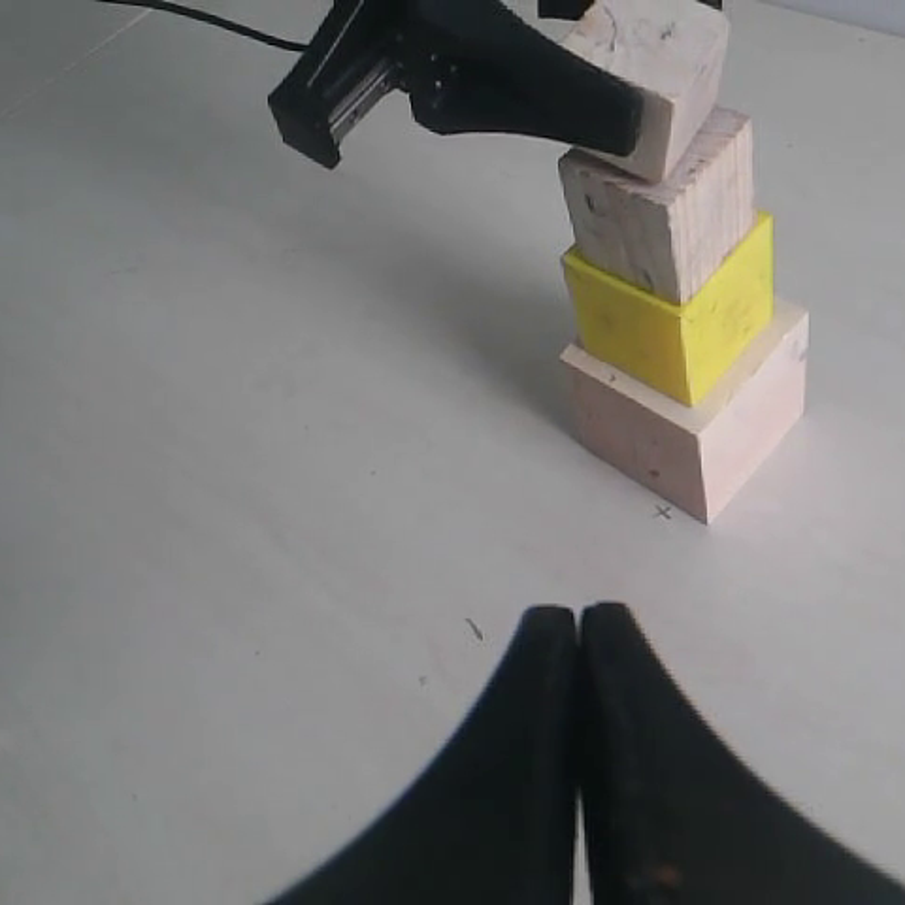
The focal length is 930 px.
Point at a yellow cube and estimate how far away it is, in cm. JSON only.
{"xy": [675, 347], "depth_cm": 36.6}
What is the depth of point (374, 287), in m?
0.586
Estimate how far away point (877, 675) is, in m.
0.400
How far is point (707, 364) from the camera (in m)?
0.381
